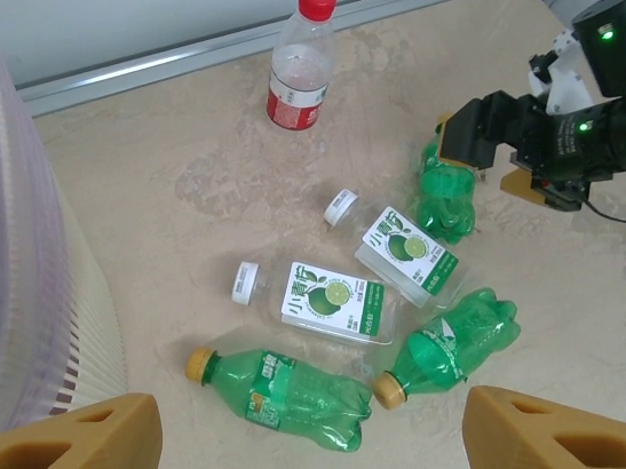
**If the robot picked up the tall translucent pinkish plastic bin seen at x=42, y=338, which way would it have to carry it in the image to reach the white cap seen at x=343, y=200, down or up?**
up

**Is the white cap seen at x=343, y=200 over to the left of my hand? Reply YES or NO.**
NO

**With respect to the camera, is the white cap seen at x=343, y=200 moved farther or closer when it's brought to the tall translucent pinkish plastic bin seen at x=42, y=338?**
closer

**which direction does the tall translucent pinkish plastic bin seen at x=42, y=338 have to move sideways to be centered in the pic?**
right

